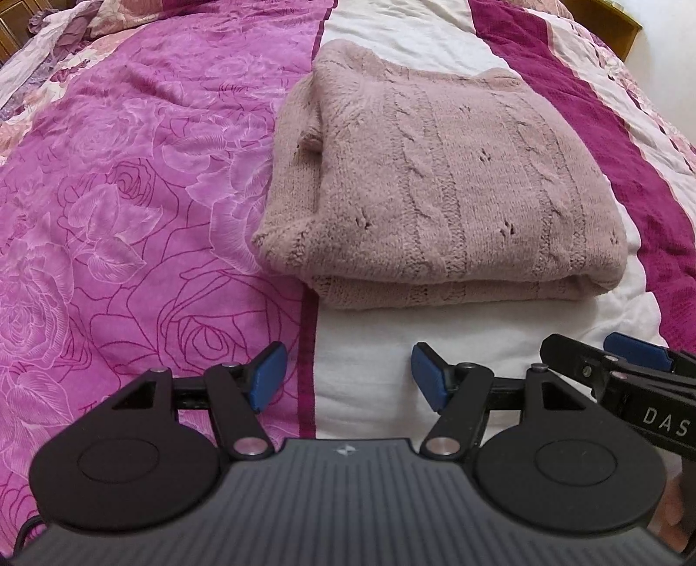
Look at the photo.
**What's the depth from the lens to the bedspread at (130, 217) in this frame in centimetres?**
approx. 18.1 centimeters

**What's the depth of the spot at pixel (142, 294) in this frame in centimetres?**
approx. 16.0 centimeters

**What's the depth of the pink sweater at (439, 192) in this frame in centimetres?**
approx. 14.8 centimeters

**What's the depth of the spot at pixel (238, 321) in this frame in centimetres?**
approx. 16.4 centimeters

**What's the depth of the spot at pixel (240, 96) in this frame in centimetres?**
approx. 26.6 centimeters

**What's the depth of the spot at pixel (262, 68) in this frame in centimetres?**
approx. 29.9 centimeters

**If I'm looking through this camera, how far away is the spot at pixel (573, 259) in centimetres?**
approx. 14.2 centimeters

